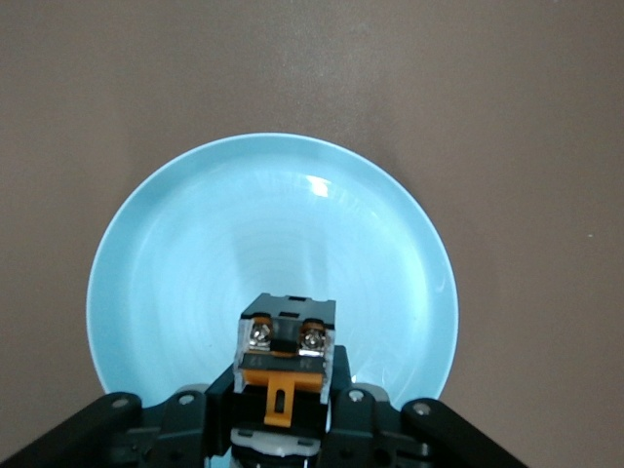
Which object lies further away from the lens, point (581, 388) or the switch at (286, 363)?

Point (581, 388)

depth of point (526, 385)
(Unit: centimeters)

21.1 cm

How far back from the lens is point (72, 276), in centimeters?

20.4 cm

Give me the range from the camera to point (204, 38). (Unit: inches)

7.5 in

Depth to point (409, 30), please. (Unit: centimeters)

19.1 cm

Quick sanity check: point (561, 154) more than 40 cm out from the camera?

No

